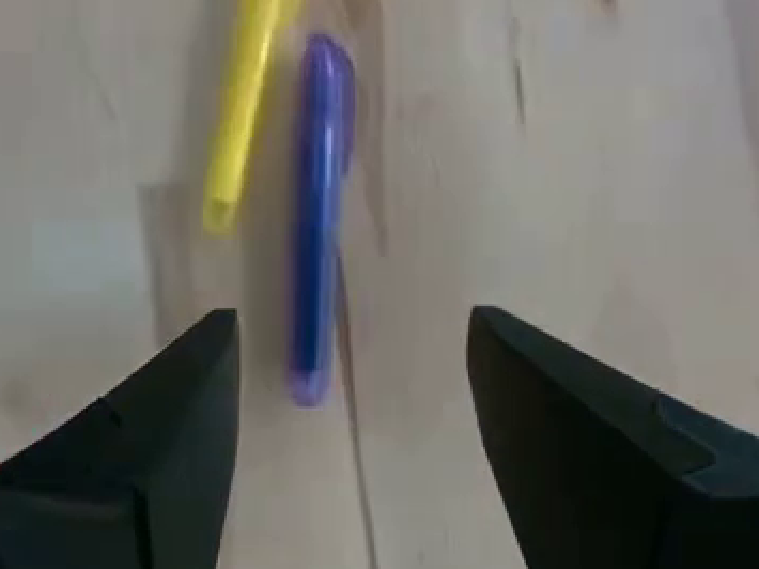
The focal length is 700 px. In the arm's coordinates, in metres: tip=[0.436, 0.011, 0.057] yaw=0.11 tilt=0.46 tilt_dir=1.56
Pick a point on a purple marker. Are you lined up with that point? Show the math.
Purple marker: pixel (317, 210)
Where the gripper would land: (330, 328)
Gap right in the image ≈ -0.003 m
Gap up in the image ≈ 0.028 m
Image right, in the arm's axes = (cos(yaw), sin(yaw)) = (cos(0.11), sin(0.11)) = (0.994, 0.110)
Image up, in the arm's axes = (-sin(yaw), cos(yaw)) = (-0.110, 0.994)
Move = gap right * image right + gap up * image up = -0.003 * (0.994, 0.110) + 0.028 * (-0.110, 0.994) = (-0.006, 0.028) m
Goal = tip + move = (0.436, 0.011) + (-0.006, 0.028) = (0.430, 0.039) m
Distance to move = sqrt((-0.006)^2 + 0.028^2) = 0.029 m
Lined up (within 0.02 m)? 0.029 >= 0.02, so no
